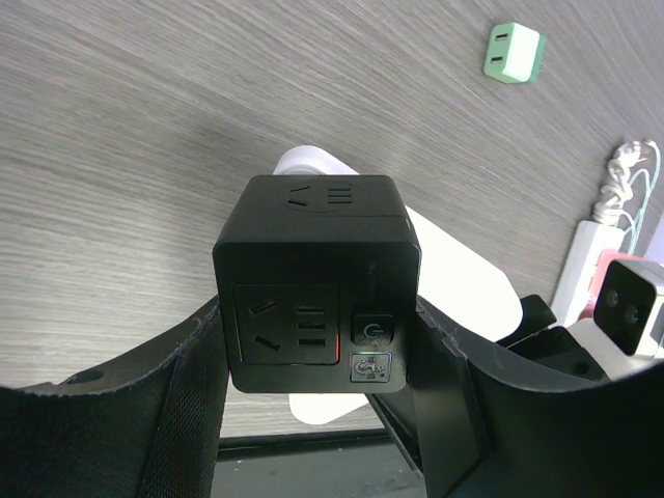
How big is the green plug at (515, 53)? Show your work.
Actual size ≈ 4.9 cm
Opposite edges: (488, 47), (541, 59)
Apparent size = sqrt((541 - 488)^2 + (59 - 47)^2) = 54 px
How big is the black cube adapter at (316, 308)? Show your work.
Actual size ≈ 7.5 cm
Opposite edges: (316, 176), (316, 391)
Apparent size = 391 - 176 = 215 px
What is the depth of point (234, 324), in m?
0.121
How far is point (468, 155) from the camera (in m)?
0.377
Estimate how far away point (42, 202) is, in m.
0.206
